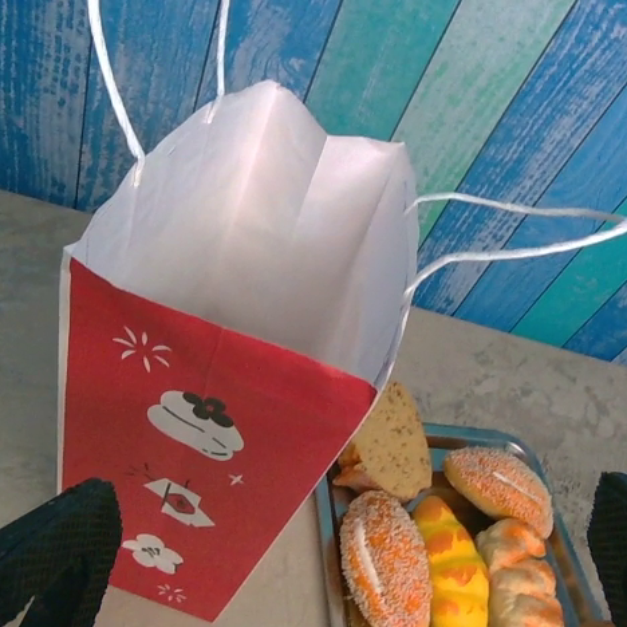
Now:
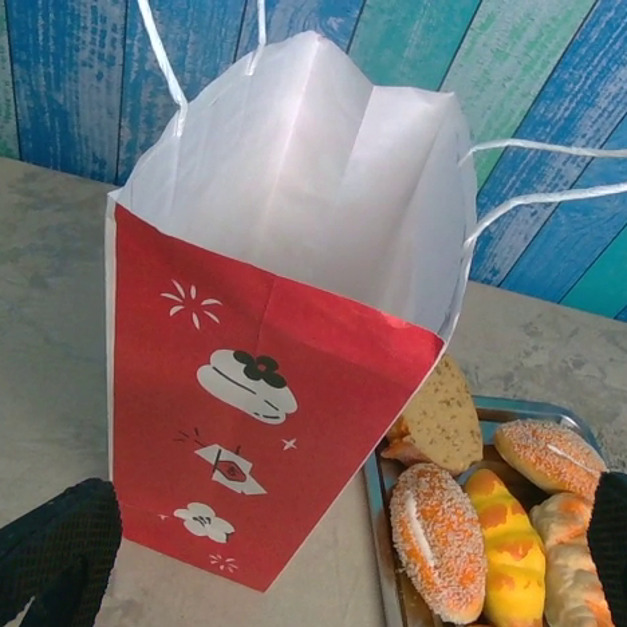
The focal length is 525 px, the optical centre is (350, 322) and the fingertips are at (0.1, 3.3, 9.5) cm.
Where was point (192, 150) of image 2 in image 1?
[149, 196]
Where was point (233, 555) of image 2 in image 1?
[182, 585]
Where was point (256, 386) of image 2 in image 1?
[205, 425]
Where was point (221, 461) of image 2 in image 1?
[171, 494]
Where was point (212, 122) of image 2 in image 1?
[169, 169]
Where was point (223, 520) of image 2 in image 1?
[171, 551]
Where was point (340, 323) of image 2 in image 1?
[283, 372]
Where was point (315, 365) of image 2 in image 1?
[260, 407]
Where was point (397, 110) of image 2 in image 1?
[350, 158]
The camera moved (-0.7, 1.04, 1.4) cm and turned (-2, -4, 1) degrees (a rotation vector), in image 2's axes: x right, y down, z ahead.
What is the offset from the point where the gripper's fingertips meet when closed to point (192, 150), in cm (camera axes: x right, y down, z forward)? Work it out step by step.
In image 1: (149, 196)
Lens distortion: small
Without the rotation = (149, 196) rotated by (2, 4, -1) degrees = (186, 183)
Shift in y = 183 − 150 = 33 px
Pixels from centre = 183 − 322 = -139 px
Depth = (focal length × move down − pixels from centre × move ahead) / shift = (525 × 1.04 − (-139) × 1.4) / 33 = (546 − (-194.6)) / 33 = 740.6 / 33 = 22.4 cm
Right of the camera = (x − centre x) × depth / focal length = (192 − 350) × 22.4 / 525 = -6.7 cm
Down from the camera = (y − centre y) × depth / focal length = (150 − 322) × 22.4 / 525 = -7.3 cm
Offset = (right, down, depth) − fingertips = (-6.7, -7.3, 22.4) − (0.1, 3.3, 9.5) = (-6.8, -10.6, 12.9) cm
Between the fingers? no
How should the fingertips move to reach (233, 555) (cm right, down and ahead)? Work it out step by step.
In image 1: (182, 585)
Lens distortion: small
Without the rotation = (182, 585) rotated by (2, 4, -1) degrees = (228, 560)
Shift in x = 228 − 233 = -5 px, too small to triangulate
Depth by eye ≈ 31.3 cm
Right of the camera = (x − centre x) × depth / focal length = (233 − 350) × 31.3 / 525 = -7.0 cm
Down from the camera = (y − centre y) × depth / focal length = (555 − 322) × 31.3 / 525 = 13.9 cm
Offset = (right, down, depth) − fingertips = (-7.0, 13.9, 31.3) − (0.1, 3.3, 9.5) = (-7.1, 10.6, 21.8) cm
Between the fingers? no
